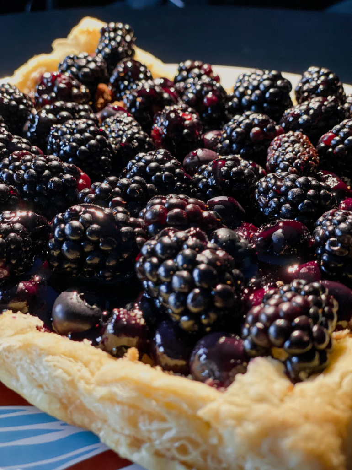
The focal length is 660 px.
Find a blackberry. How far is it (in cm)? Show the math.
Location: (191, 280)
Endpoints: (150, 240), (238, 325)
Apparent size = sqrt((238 - 150)**2 + (325 - 240)**2) = 122 px
Actual size ~ 2.4 cm
Distance from the camera = focal length * actual size / apparent size = 660 * 2.4 / 122 = 13.0 cm
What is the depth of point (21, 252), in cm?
14.8
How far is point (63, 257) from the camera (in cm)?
14.6
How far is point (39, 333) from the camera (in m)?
0.14
